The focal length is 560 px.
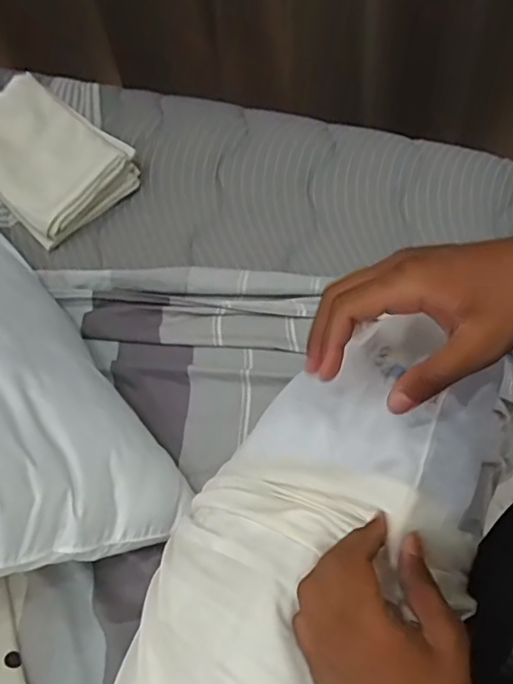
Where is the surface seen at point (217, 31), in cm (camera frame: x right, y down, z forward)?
(-7.6, -70.4, 146.9)

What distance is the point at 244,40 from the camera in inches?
57.44

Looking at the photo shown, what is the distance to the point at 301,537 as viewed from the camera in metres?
0.333

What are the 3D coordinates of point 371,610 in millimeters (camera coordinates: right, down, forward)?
(56, 131, 250)

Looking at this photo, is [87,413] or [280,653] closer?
[280,653]

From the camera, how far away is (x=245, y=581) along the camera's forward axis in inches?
12.92

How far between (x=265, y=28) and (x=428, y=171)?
0.677 meters

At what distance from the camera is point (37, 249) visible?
3.022 ft

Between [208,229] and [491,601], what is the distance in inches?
27.71

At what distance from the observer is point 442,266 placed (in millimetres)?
291

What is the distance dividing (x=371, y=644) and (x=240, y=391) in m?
0.501

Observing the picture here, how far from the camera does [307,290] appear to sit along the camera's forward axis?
796 mm

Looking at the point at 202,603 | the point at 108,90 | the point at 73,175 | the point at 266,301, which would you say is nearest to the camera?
the point at 202,603

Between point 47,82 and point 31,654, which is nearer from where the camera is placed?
point 31,654

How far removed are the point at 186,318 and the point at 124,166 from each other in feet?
0.872

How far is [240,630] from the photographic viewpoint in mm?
308

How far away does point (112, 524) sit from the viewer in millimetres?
580

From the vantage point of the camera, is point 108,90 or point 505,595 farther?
point 108,90

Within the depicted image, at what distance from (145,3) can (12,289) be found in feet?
3.406

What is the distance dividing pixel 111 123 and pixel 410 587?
3.199 feet

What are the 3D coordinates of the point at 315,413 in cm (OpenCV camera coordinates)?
(4.3, 5.2, 39.3)

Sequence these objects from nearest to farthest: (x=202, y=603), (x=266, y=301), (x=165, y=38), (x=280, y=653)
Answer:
(x=280, y=653), (x=202, y=603), (x=266, y=301), (x=165, y=38)

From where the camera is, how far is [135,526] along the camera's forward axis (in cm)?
59.1
